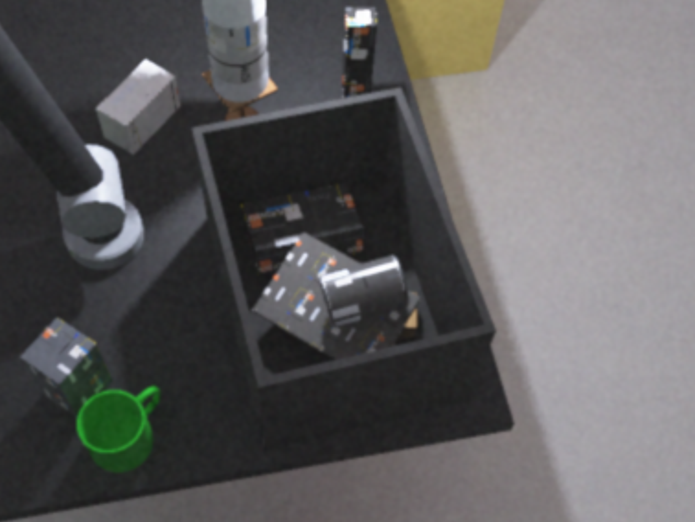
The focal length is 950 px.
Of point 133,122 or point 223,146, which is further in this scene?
point 133,122

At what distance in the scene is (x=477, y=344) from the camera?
1185mm

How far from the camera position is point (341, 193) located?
1.45m

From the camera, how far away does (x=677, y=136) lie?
250.2cm

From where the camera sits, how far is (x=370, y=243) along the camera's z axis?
4.859 feet

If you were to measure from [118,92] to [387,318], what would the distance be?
1.912 ft

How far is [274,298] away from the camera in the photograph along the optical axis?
53.38 inches

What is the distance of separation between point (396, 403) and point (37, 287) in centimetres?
57.1

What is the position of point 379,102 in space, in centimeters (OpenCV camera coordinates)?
(4.5, -22.4, 135.7)

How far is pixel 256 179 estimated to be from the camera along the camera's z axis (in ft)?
4.69

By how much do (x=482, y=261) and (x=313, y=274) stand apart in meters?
0.99

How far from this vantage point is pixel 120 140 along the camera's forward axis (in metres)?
1.54

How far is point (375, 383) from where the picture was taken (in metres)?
1.20

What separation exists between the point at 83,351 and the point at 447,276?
494 mm

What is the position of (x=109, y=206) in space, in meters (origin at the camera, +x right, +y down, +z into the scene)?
(-0.332, -0.075, 1.327)

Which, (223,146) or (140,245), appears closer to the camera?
(223,146)
